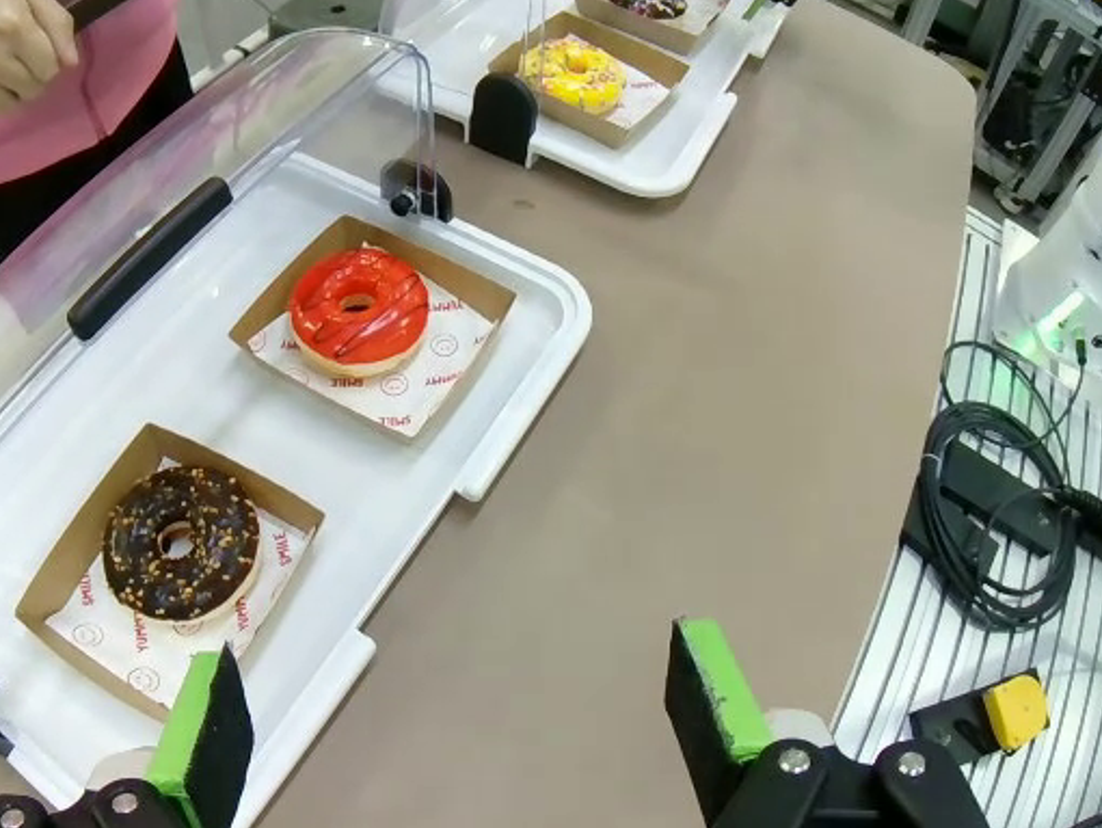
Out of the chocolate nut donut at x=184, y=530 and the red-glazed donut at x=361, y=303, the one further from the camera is the red-glazed donut.
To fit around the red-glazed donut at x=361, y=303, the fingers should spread 0.087 meters.
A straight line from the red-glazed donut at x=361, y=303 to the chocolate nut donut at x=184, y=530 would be 0.185 meters long.
